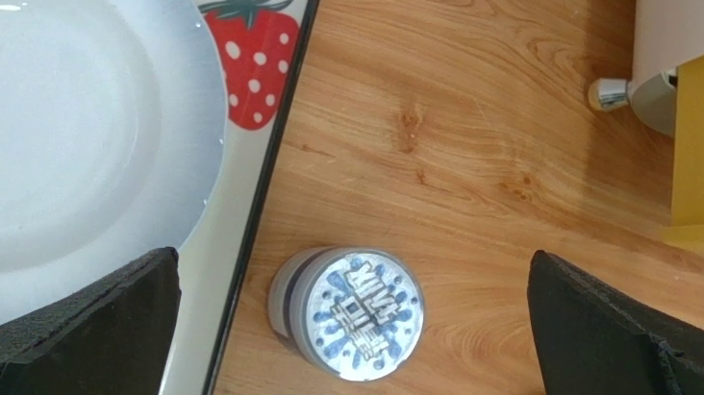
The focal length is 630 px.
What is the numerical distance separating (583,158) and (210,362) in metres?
0.284

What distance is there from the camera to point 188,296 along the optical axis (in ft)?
1.087

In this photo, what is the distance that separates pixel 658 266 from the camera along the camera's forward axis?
17.76 inches

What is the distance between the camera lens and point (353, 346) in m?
0.294

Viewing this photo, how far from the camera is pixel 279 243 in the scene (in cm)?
35.7

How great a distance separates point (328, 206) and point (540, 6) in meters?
0.211

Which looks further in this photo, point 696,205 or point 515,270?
point 515,270

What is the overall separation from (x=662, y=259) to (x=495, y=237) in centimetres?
14.2

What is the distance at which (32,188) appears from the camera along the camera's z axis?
0.994 ft

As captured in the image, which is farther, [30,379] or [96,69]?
[96,69]

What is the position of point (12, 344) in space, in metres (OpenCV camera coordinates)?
(-0.047, 0.021, 0.088)

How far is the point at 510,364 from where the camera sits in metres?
0.402

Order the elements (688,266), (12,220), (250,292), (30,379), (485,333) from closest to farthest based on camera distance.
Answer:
(30,379)
(12,220)
(250,292)
(485,333)
(688,266)

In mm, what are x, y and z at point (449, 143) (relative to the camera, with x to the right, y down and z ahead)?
(63, -35, 399)

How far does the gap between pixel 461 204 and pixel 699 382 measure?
325 mm

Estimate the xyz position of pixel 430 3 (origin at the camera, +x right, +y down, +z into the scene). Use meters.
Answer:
(0.051, -0.126, 0.402)

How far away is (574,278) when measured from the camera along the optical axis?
0.393 ft

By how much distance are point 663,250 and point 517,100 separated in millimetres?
159

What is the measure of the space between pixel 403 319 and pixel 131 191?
14.5 centimetres

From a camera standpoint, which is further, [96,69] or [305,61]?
[305,61]

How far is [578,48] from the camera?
441mm

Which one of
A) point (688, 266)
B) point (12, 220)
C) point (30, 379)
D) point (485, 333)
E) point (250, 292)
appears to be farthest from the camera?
point (688, 266)

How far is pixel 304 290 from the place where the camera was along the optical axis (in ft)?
0.954
